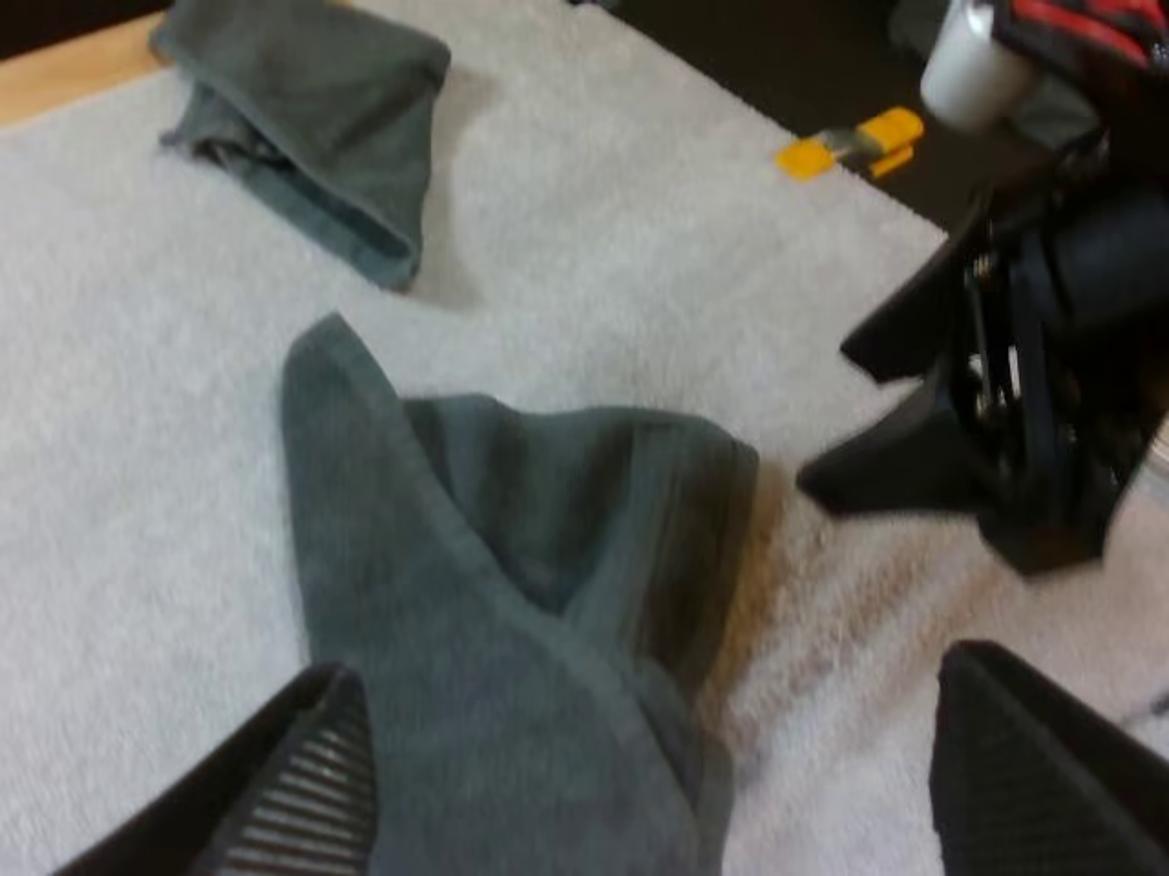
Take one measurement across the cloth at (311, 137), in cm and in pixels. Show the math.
Actual size ≈ 13.0 cm
Endpoints: (181, 118), (427, 154)
Size in the image = √((427 − 181)² + (154 − 118)²) = 249 px
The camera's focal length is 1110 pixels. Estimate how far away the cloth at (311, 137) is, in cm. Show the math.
Distance = focal length × actual size / size in the image = 1110 × 13.0 / 249 = 58.0 cm
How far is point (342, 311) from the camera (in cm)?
54.9
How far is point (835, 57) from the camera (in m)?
1.138
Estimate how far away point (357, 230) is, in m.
0.571
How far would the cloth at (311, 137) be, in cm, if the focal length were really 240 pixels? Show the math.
Distance = focal length × actual size / size in the image = 240 × 13.0 / 249 = 12.5 cm
